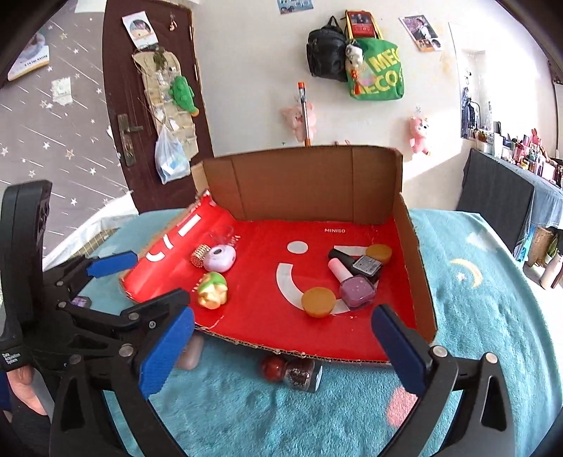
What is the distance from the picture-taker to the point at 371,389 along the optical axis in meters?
0.151

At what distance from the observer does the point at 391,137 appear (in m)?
1.098

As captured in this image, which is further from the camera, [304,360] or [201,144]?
[201,144]

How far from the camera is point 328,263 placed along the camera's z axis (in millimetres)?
279

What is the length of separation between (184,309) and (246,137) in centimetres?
146.6

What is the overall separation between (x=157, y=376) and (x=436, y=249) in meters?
0.378

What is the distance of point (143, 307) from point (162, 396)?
0.138m

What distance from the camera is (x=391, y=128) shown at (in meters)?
1.060

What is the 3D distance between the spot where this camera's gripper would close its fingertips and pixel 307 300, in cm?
10.5

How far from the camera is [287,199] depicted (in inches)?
15.01

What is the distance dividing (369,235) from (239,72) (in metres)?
1.379

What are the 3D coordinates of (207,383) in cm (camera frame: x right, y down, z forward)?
(-7.5, 14.0, 17.5)

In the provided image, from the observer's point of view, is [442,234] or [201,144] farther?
[201,144]

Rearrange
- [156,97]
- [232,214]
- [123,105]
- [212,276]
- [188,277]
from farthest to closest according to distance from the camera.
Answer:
[156,97] > [123,105] > [232,214] > [188,277] > [212,276]

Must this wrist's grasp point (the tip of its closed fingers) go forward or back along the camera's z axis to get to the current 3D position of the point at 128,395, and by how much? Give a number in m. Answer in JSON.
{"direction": "back", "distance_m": 0.088}

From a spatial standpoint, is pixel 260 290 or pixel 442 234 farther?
pixel 442 234

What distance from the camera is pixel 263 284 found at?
0.910 ft

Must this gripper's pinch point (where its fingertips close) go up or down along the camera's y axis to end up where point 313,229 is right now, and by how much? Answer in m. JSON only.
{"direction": "up", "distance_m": 0.062}

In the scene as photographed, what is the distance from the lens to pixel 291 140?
4.204 ft

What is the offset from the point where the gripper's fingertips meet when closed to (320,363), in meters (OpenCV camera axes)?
(0.032, 0.065, 0.032)

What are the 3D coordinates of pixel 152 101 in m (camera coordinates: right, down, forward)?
(-0.669, -0.736, 0.776)

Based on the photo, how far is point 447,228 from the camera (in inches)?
12.78

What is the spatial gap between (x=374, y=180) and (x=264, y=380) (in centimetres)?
31.3

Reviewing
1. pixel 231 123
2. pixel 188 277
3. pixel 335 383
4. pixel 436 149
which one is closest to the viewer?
pixel 335 383

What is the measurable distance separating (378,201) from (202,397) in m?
0.366

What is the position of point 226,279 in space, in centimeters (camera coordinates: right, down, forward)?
(-7.8, 5.0, 29.6)

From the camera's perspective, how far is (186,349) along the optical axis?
0.192 metres
